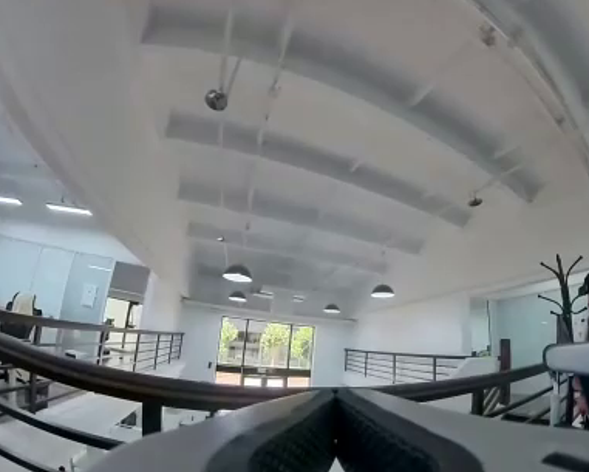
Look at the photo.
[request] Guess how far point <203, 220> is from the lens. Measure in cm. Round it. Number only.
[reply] 500
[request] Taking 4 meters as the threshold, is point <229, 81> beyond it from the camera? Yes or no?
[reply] No
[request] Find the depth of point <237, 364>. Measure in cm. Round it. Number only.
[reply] 548
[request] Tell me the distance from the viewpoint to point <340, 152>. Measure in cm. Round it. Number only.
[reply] 341
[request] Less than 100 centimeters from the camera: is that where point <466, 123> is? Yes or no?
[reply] No
